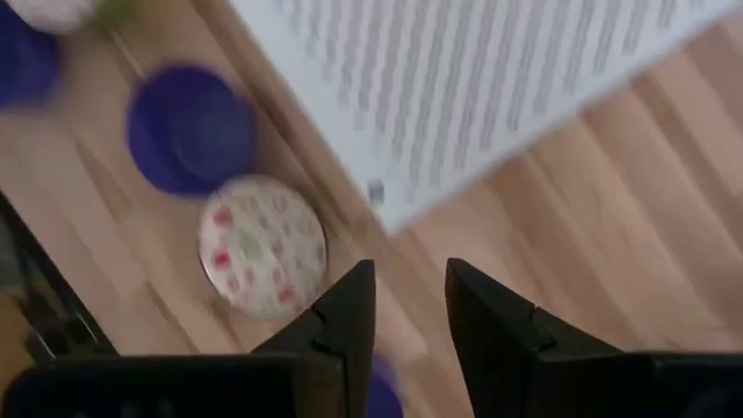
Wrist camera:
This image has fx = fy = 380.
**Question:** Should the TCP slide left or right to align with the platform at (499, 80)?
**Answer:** right

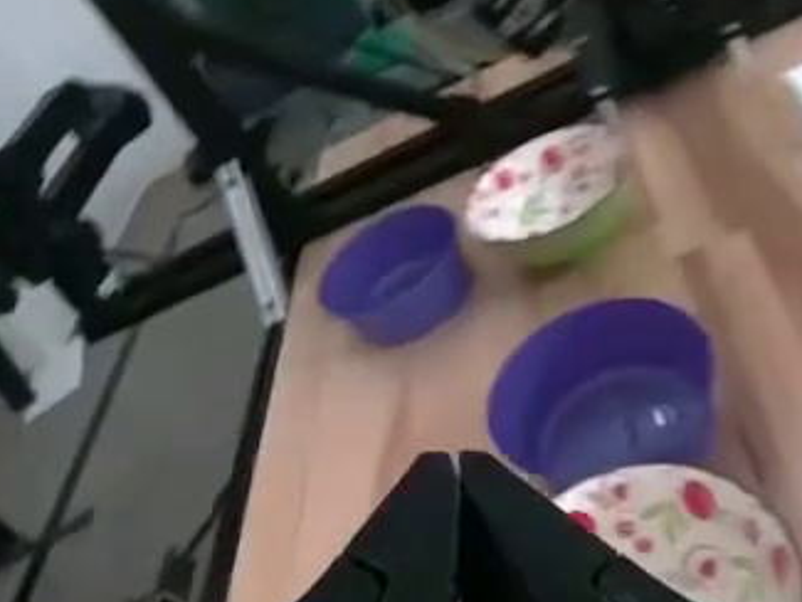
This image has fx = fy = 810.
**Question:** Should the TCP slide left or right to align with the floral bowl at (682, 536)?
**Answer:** right

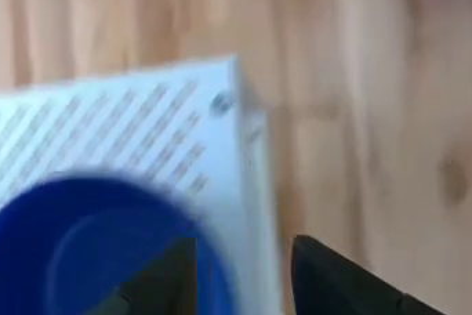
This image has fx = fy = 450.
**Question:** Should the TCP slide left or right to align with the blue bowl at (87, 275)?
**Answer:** left

